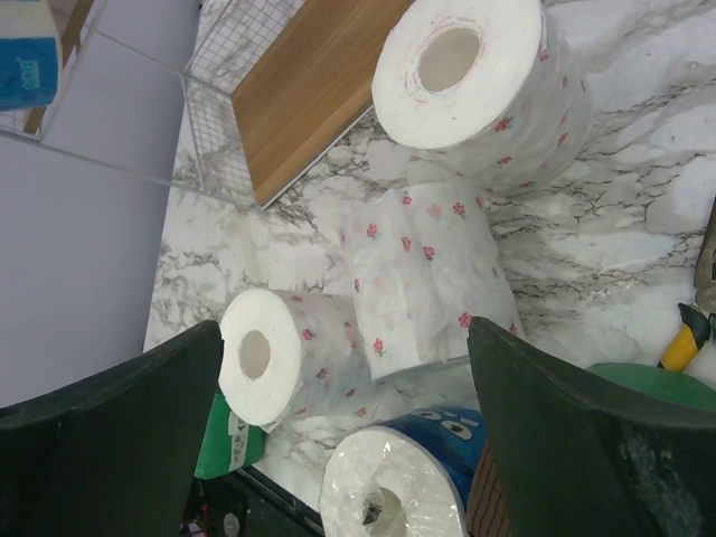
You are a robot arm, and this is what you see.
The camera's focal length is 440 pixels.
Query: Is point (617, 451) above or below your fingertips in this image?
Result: In the image, point (617, 451) is below the fingertips.
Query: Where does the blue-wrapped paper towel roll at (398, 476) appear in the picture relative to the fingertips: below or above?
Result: The blue-wrapped paper towel roll at (398, 476) appears below the fingertips in the picture.
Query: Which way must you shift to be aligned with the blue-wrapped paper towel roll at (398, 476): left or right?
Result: From what I can see, right.
